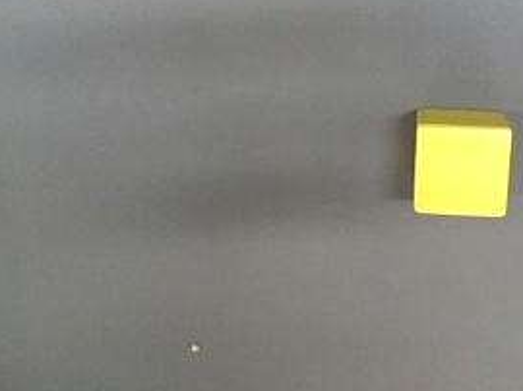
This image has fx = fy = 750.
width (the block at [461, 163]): 0.05 m.
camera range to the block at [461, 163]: 0.40 m.
